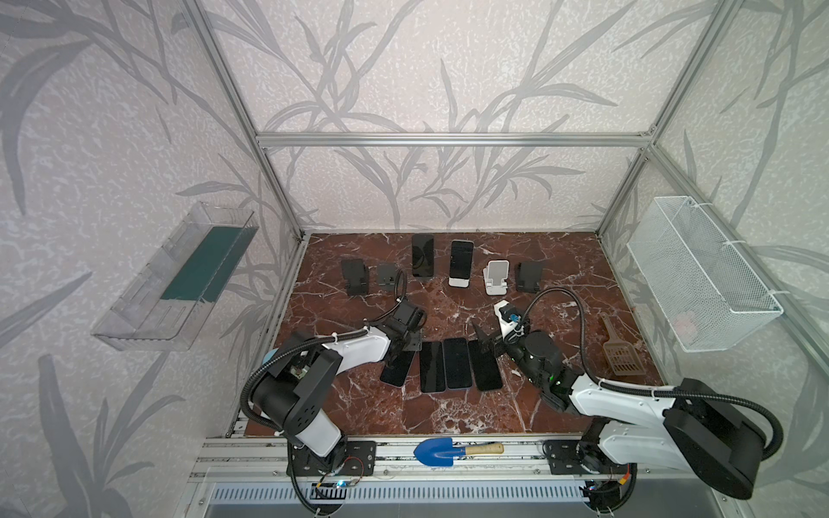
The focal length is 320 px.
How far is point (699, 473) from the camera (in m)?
0.45
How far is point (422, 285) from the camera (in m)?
1.09
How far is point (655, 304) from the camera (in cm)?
81.1
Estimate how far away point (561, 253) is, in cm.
119.2
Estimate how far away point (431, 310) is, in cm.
103.1
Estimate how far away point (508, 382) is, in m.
0.88
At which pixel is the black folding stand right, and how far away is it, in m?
(528, 273), 1.037 m
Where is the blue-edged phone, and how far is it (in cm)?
(456, 349), 92.6 cm
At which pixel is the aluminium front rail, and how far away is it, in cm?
(523, 458), 77.1 cm
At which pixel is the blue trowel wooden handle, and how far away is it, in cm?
(439, 452), 77.0 cm
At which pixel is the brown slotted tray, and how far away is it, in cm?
(623, 358), 92.0 cm
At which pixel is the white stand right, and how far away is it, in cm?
(496, 274), 103.7 cm
